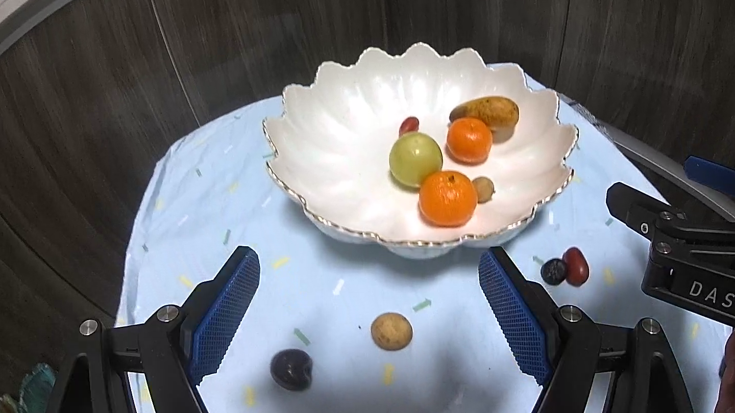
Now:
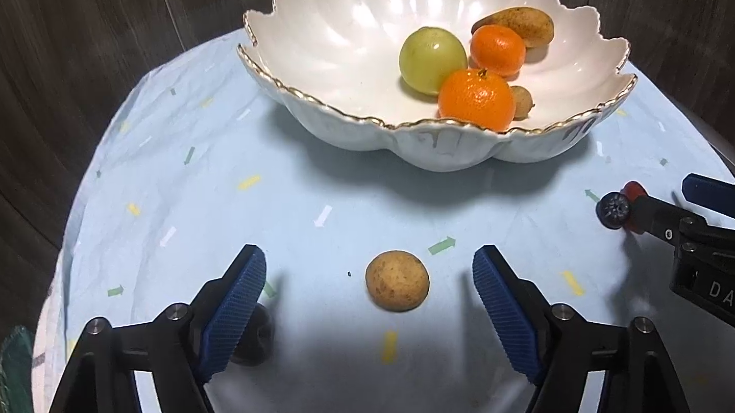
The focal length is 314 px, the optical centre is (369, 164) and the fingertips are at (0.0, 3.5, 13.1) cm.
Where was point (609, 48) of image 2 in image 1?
[561, 134]
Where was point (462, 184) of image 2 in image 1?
[437, 259]
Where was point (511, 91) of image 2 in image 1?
[474, 187]
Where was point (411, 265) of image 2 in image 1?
[400, 322]
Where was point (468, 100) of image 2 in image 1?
[440, 202]
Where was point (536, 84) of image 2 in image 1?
[500, 166]
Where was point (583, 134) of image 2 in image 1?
[532, 216]
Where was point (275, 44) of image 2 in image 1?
[289, 143]
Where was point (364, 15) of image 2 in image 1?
[359, 104]
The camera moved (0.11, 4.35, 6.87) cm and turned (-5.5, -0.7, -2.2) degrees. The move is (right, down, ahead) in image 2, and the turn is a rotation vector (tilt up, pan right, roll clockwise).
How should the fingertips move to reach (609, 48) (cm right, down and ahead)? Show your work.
In image 1: (561, 134)
Lens distortion: too large to triangulate
Depth ≈ 17.2 cm
Right of the camera ≈ 18.0 cm
Down from the camera ≈ -8.7 cm
Offset = (right, down, depth) − fingertips = (18.0, -8.7, 17.2) − (0.0, 3.5, 13.1) = (18.0, -12.2, 4.1) cm
Between the fingers? no
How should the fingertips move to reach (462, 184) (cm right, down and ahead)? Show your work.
In image 1: (437, 259)
Lens distortion: too large to triangulate
Depth ≈ 17.4 cm
Right of the camera ≈ 5.4 cm
Down from the camera ≈ 1.1 cm
Offset = (right, down, depth) − fingertips = (5.4, 1.1, 17.4) − (0.0, 3.5, 13.1) = (5.4, -2.4, 4.3) cm
Between the fingers? no
